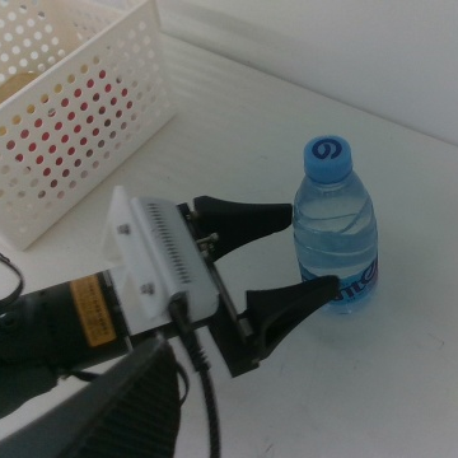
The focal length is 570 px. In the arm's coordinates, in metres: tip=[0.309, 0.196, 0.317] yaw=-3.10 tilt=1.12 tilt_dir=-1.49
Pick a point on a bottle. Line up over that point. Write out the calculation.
Bottle: at (335, 218)
Where the gripper would land: below the image
Error right in the image ~ -0.009 m
Error up in the image ~ 0.221 m
Image right, in the arm's axes = (cos(yaw), sin(yaw)) = (cos(-3.10), sin(-3.10)) = (-0.999, -0.042)
Image up, in the arm's axes = (-sin(yaw), cos(yaw)) = (0.042, -0.999)
Move = error right * image right + error up * image up = -0.009 * (-0.999, -0.042) + 0.221 * (0.042, -0.999) = (0.018, -0.220) m
Target = tip + move = (0.309, 0.196) + (0.018, -0.220) = (0.327, -0.024) m
Distance to move = sqrt(0.018**2 + (-0.220)**2) = 0.221 m
Already lined up (within 0.02 m)? 0.221 >= 0.02, so no
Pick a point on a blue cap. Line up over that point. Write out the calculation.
Blue cap: at (328, 160)
Where the gripper would land: below the image
Error right in the image ~ -0.011 m
Error up in the image ~ 0.225 m
Image right, in the arm's axes = (cos(yaw), sin(yaw)) = (cos(-3.10), sin(-3.10)) = (-0.999, -0.042)
Image up, in the arm's axes = (-sin(yaw), cos(yaw)) = (0.042, -0.999)
Move = error right * image right + error up * image up = -0.011 * (-0.999, -0.042) + 0.225 * (0.042, -0.999) = (0.020, -0.224) m
Target = tip + move = (0.309, 0.196) + (0.020, -0.224) = (0.329, -0.028) m
Distance to move = sqrt(0.020**2 + (-0.224)**2) = 0.225 m
Already lined up (within 0.02 m)? 0.225 >= 0.02, so no
